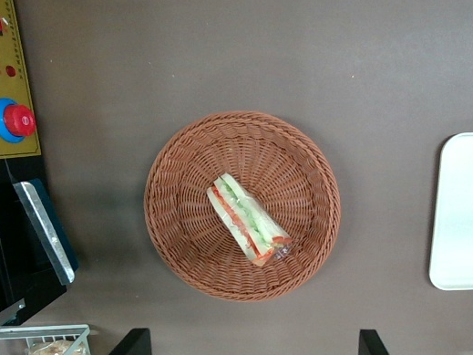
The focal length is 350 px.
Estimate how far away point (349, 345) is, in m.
0.656
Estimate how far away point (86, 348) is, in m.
0.649
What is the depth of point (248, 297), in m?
0.568
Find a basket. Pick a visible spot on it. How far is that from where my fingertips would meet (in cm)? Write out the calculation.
Where the fingertips would meet: pixel (257, 334), depth ≈ 16.3 cm
Basket: pixel (268, 156), depth ≈ 54.1 cm
Forward = object depth - fingertip depth = 54.1 - 16.3 = 37.8 cm
Right of the fingertips ≈ -1.2 cm
Down from the fingertips ≈ -15.1 cm
Total distance = √(forward² + right² + down²) = √(37.8² + (-1.2)² + (-15.1)²) = 40.7 cm
